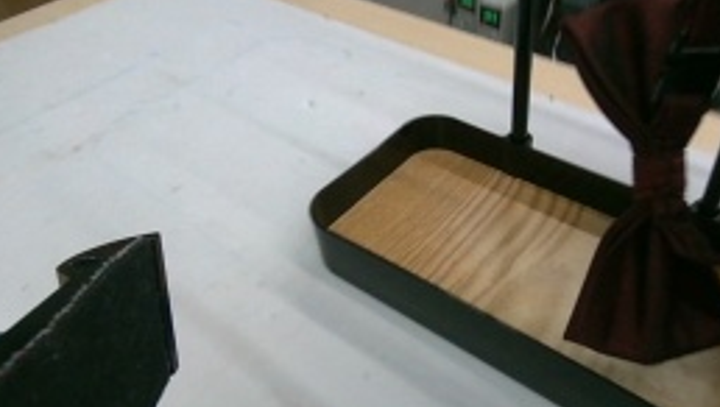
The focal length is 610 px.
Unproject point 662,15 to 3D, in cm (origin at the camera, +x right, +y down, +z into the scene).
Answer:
(8.3, -5.2, 16.4)

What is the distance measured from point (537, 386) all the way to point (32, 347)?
193 mm

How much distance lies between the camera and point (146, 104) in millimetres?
405

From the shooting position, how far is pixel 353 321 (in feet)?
0.834

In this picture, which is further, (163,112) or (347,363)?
(163,112)

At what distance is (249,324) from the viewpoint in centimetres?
25.9

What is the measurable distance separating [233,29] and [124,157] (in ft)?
0.528

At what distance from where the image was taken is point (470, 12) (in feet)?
5.276

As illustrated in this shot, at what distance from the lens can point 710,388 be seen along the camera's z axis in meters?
0.208

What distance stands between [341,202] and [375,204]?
1.8 cm

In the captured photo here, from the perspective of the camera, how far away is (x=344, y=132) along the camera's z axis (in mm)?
357

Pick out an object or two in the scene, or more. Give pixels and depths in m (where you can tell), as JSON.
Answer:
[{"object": "tray", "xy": [473, 316], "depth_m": 0.221}, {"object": "dark-red bow tie", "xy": [646, 255]}]

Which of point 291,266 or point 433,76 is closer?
point 291,266

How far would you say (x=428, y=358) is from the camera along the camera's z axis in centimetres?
23.8

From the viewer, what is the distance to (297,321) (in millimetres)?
257

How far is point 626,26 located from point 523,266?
117mm

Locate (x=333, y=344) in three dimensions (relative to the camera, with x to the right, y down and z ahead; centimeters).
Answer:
(-1.1, 5.8, 24.7)

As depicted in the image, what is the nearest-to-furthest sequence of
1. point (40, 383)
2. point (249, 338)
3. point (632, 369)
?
1. point (40, 383)
2. point (632, 369)
3. point (249, 338)
